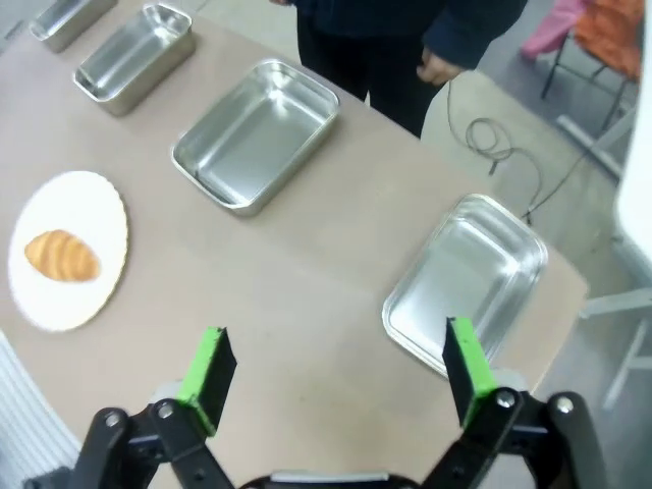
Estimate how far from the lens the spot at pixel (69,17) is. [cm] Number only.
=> 46
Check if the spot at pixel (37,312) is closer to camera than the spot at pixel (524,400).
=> no
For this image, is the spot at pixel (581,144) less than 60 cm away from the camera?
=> no
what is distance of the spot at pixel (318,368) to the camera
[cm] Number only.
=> 39
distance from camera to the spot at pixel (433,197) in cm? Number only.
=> 43
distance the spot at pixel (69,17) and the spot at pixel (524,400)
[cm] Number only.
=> 81
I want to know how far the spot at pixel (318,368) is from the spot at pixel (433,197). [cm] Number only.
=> 24
